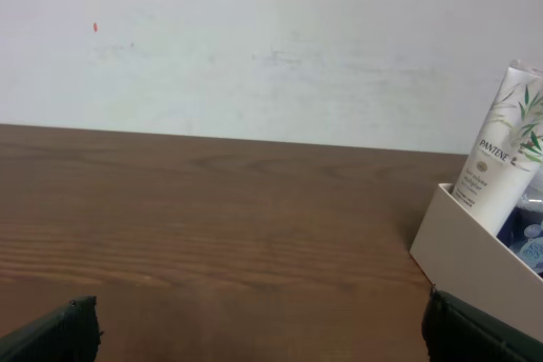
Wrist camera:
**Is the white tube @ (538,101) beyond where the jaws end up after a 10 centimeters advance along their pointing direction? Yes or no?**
Yes

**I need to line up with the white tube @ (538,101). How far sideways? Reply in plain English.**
The left-right offset of the white tube @ (538,101) with respect to the end effector is 8.5 inches right.

